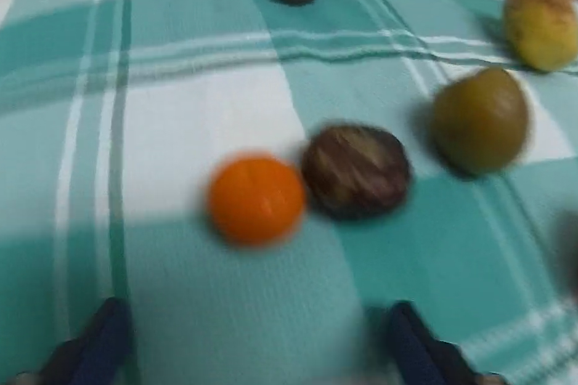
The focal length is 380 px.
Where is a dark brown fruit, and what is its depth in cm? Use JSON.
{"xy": [355, 172], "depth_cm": 12.4}
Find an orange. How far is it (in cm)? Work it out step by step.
Pixel: (256, 201)
Edges: (206, 200), (305, 200)
Apparent size = 305 - 206 = 99 px
Physical size ≈ 3.2 cm
Distance from the camera = focal length * physical size / apparent size = 380 * 3.2 / 99 = 12.3 cm
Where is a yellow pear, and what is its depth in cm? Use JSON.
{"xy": [541, 25], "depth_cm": 17.4}
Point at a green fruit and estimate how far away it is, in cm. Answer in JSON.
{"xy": [480, 120], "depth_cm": 12.8}
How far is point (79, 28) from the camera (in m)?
0.200
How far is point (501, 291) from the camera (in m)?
0.126
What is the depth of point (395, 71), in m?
0.187
